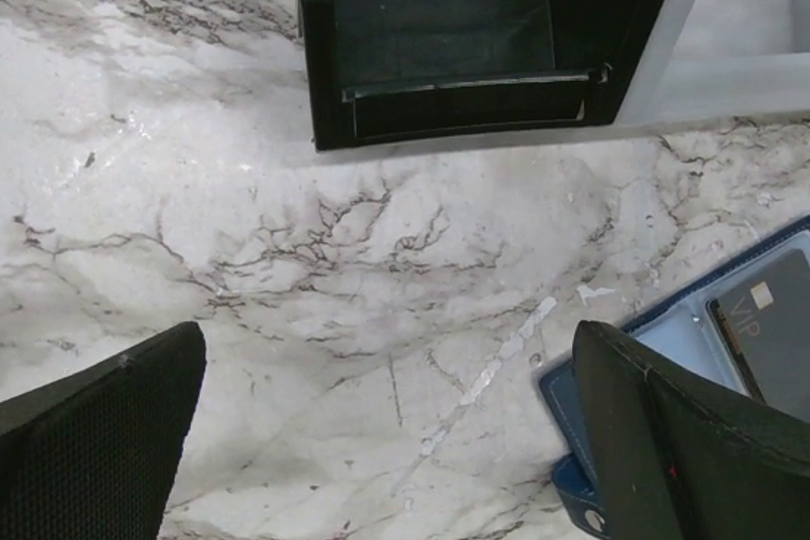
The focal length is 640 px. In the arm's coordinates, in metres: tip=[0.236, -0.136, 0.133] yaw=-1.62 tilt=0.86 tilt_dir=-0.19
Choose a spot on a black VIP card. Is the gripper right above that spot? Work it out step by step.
Black VIP card: at (778, 329)
Going straight down, the gripper lands at: (351, 291)
Gap right in the picture: about 0.198 m
Gap up in the picture: about -0.021 m
Picture right, in the arm's axes = (cos(yaw), sin(yaw)) = (cos(-1.62), sin(-1.62)) = (-0.049, -0.999)
Picture up, in the arm's axes = (-sin(yaw), cos(yaw)) = (0.999, -0.049)
Move = gap right * picture right + gap up * picture up = 0.198 * (-0.049, -0.999) + (-0.021) * (0.999, -0.049) = (-0.031, -0.197) m
Target = tip + move = (0.236, -0.136) + (-0.031, -0.197) = (0.205, -0.333) m
Distance to move = sqrt((-0.031)^2 + (-0.197)^2) = 0.199 m
Lined up (within 0.02 m)? 0.199 >= 0.02, so no
